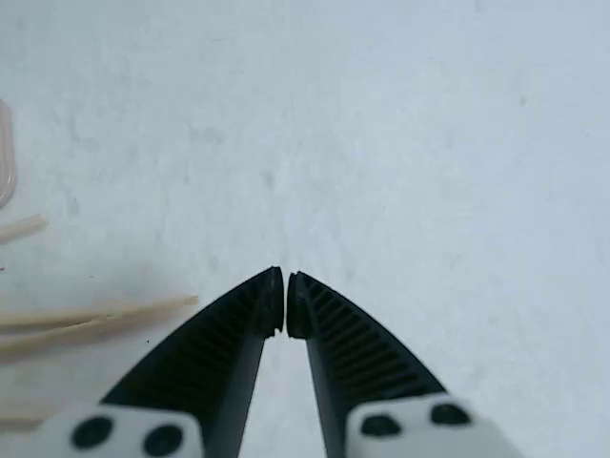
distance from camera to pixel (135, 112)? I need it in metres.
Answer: 0.254 metres
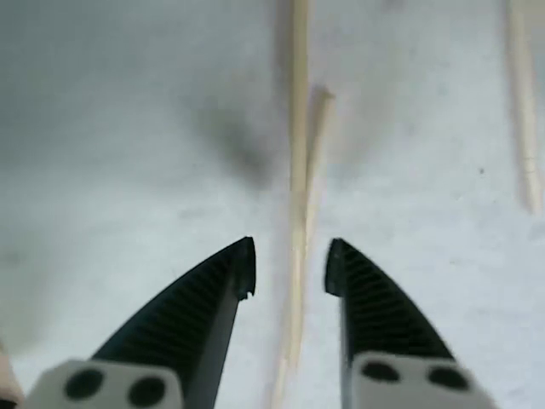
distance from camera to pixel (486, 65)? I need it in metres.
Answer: 0.134 metres
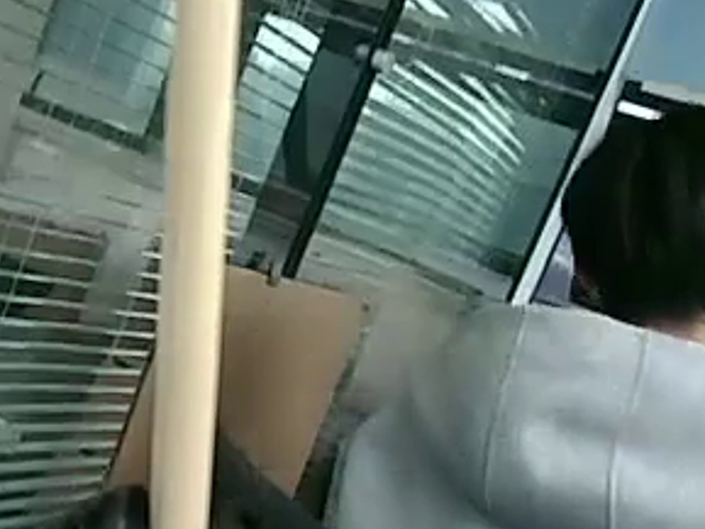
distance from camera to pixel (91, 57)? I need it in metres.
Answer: 0.919 metres
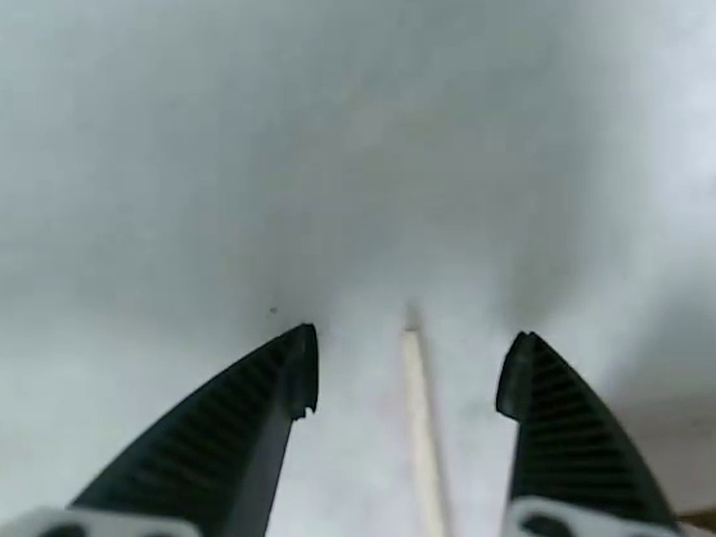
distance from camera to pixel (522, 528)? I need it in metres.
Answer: 0.078 metres
